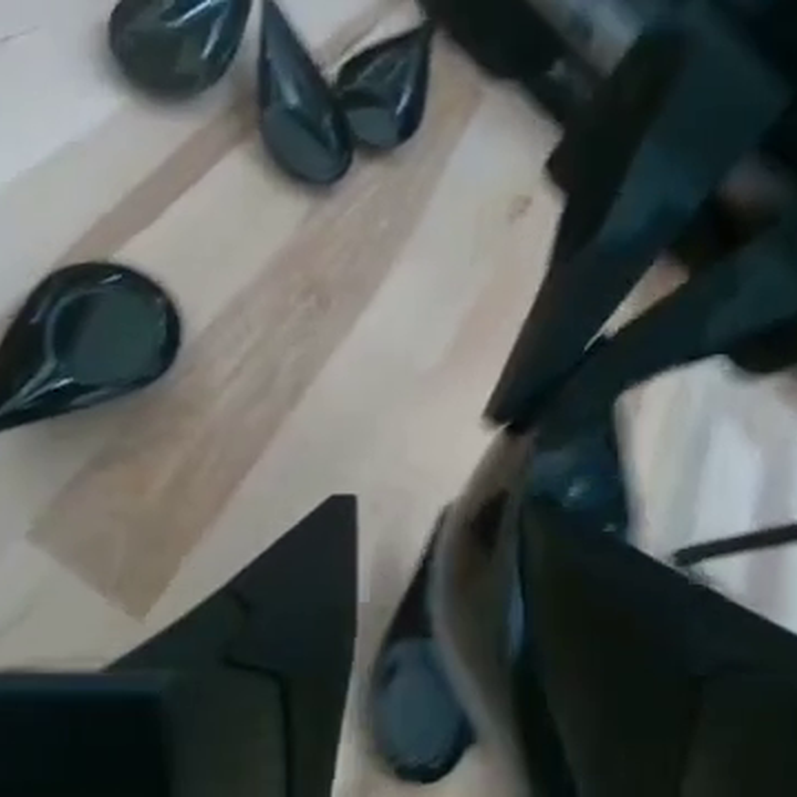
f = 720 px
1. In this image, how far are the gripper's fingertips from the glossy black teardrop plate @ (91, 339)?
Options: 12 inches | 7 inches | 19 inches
7 inches
